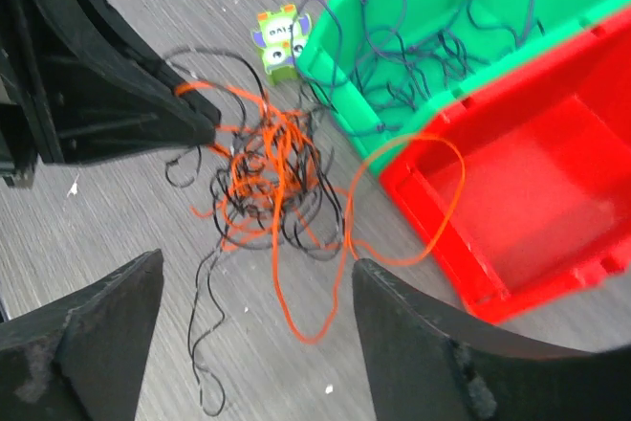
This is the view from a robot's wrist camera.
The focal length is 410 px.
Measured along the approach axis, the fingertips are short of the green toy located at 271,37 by 27.3 centimetres.
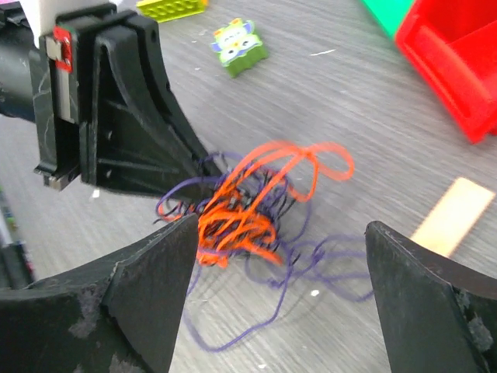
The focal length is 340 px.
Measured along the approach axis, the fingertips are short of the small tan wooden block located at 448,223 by 3.9 centimetres.
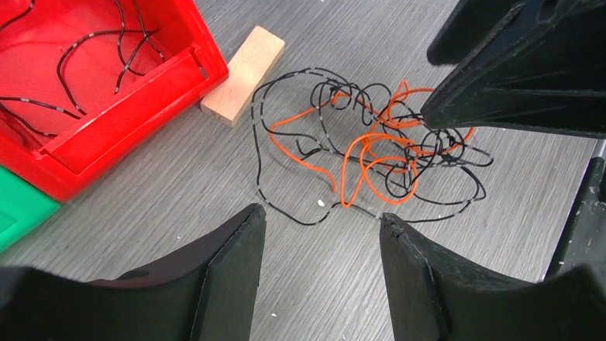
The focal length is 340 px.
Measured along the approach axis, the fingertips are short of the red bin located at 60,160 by 3.1 centimetres.
